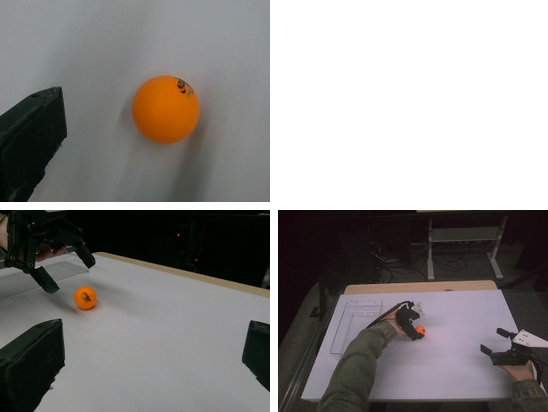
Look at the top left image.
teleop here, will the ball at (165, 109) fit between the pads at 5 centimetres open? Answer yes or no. Yes
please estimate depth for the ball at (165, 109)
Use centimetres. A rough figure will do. 12 centimetres
